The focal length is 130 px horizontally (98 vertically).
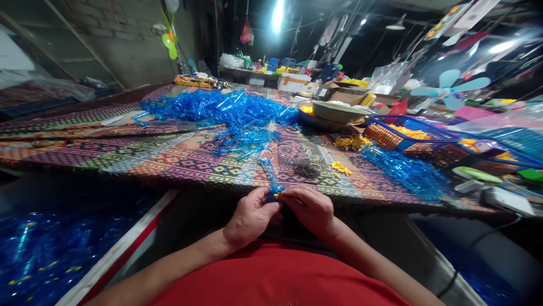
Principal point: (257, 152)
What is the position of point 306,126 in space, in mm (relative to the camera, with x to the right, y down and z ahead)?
(245, -172, 673)

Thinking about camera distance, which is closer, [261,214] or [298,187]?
[261,214]

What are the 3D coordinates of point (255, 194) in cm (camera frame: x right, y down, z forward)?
(-0.4, 10.0, 24.0)

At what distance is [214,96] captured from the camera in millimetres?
683

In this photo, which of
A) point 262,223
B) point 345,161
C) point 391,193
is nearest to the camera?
point 262,223

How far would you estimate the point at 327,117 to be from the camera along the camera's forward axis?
23.41 inches

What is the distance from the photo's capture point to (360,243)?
0.222 metres

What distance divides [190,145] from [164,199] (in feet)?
0.764

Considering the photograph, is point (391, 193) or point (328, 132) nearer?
point (391, 193)

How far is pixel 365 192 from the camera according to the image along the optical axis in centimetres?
38.3

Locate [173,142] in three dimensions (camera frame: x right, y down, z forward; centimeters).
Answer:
(-28.4, -4.4, 45.6)

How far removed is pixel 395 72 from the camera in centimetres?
107.8

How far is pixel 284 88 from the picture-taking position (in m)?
2.141

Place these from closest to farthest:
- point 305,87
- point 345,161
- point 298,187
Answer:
point 298,187 → point 345,161 → point 305,87

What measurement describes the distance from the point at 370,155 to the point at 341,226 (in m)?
0.460

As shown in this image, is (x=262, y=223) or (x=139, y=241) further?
(x=139, y=241)

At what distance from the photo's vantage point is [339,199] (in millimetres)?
362

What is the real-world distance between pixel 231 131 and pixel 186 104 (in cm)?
30.8

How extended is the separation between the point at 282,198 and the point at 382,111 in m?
1.048

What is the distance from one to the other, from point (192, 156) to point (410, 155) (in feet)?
2.782

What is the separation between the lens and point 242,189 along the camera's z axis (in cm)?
34.0

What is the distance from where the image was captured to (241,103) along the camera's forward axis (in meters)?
0.678

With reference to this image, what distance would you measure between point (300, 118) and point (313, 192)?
583 millimetres
